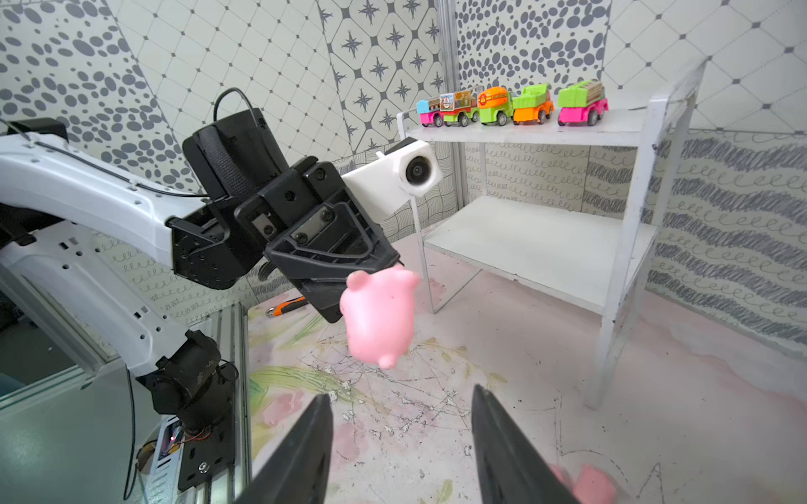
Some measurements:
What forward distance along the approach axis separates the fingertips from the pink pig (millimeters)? About 35 millimetres.
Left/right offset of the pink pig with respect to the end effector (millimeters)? 11 millimetres left.
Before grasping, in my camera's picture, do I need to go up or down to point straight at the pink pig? Up.
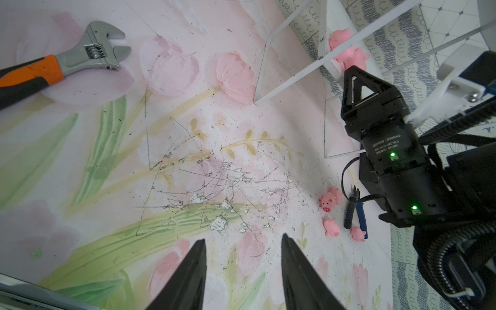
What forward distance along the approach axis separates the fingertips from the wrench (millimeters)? About 182 millimetres.
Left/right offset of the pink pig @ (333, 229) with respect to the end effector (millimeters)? 218 millimetres right.
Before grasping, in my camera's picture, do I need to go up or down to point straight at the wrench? Up.
